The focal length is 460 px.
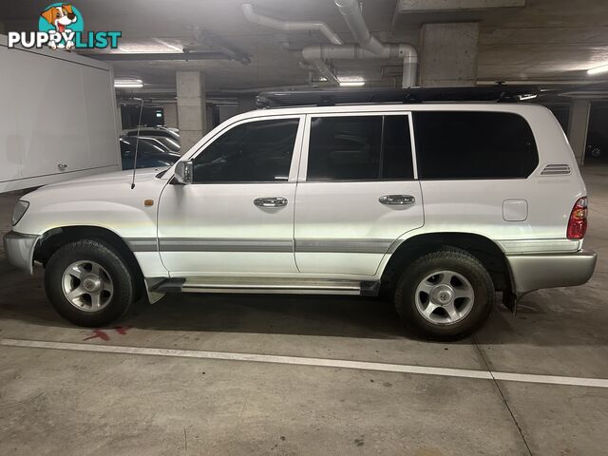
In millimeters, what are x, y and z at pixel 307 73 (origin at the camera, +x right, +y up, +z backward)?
(126, 5837, -17562)

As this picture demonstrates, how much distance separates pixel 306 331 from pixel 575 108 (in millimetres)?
28684

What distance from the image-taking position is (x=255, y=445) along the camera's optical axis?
2.71 m

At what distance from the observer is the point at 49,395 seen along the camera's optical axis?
127 inches

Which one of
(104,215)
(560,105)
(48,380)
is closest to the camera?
(48,380)

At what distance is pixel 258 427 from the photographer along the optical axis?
113 inches

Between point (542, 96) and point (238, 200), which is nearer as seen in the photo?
point (238, 200)

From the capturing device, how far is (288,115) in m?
4.01

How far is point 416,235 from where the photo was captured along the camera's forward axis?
380 cm

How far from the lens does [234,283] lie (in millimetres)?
4051

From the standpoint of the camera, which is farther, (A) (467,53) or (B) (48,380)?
(A) (467,53)

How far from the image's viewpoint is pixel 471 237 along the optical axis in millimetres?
3871

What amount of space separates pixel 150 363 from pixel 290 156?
79.8 inches

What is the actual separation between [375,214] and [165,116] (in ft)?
106

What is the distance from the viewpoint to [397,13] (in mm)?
8094

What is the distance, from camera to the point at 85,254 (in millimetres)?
4125

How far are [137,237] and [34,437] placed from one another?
1.73 m

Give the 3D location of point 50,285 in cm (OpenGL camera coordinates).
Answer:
(-230, -52, -422)

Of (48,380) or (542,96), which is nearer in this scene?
(48,380)

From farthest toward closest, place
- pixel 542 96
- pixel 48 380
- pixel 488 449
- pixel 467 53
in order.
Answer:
pixel 542 96, pixel 467 53, pixel 48 380, pixel 488 449

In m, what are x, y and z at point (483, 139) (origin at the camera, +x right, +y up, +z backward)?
(1.47, 0.73, -3.80)

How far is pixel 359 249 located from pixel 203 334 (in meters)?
1.62

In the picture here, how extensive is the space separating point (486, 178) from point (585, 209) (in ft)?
2.58
